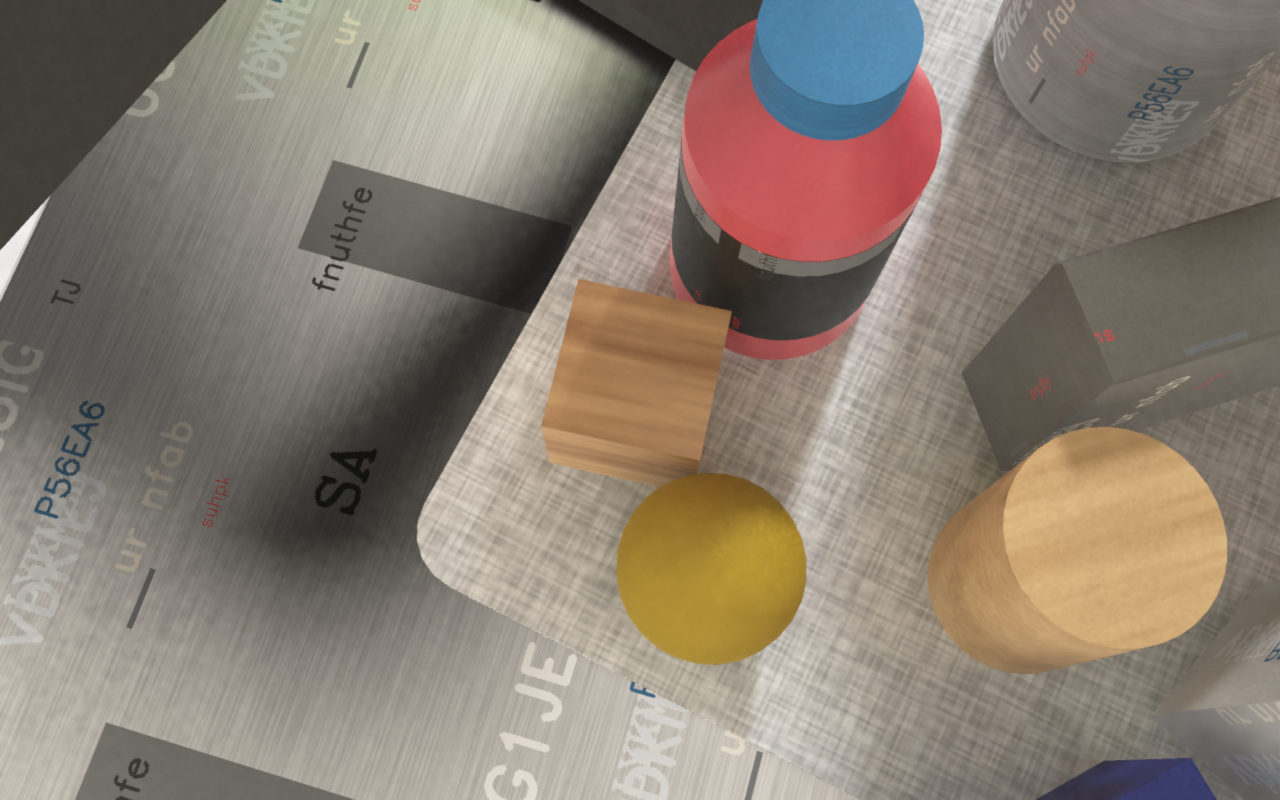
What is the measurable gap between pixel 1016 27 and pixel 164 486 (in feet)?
0.799

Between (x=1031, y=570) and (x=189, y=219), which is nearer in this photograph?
(x=1031, y=570)

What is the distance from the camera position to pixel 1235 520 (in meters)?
0.309

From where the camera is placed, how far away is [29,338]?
31.9 centimetres

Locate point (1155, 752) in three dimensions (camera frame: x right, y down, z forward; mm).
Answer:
(121, 82, 293)

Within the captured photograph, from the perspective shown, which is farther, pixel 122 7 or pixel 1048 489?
pixel 1048 489

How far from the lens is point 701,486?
273 millimetres

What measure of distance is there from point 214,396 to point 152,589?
0.050 m

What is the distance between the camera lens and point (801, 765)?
0.955ft

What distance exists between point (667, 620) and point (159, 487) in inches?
5.27

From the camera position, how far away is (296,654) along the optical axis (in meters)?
0.298

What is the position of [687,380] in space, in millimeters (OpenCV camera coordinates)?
(11, -4, 281)

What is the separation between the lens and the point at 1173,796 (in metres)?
0.244

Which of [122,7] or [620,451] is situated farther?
[620,451]

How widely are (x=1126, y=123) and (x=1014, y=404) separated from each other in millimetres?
81

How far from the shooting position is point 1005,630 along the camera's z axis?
0.264 meters

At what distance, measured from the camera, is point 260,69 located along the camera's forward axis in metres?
0.343
